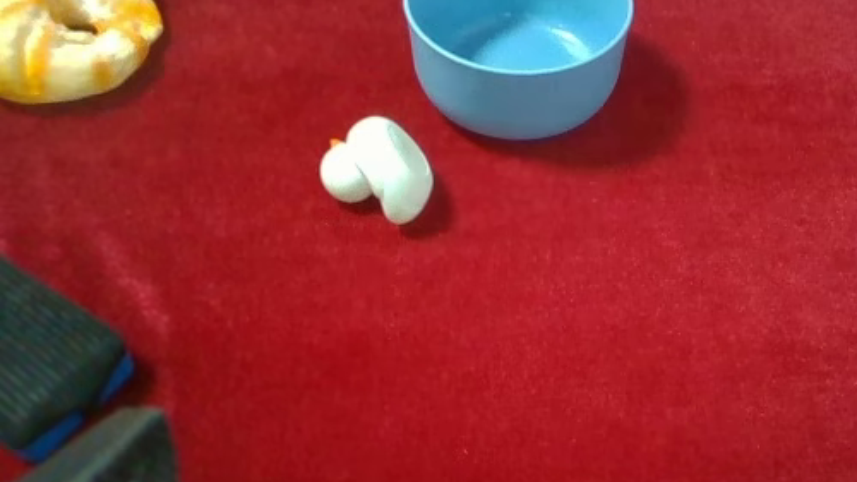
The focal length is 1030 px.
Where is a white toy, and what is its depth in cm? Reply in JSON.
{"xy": [379, 163], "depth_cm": 47.0}
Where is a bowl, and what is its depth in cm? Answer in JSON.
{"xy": [520, 14], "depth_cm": 58.7}
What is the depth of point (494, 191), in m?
0.507
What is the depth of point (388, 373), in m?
0.436
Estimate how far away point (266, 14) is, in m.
0.588
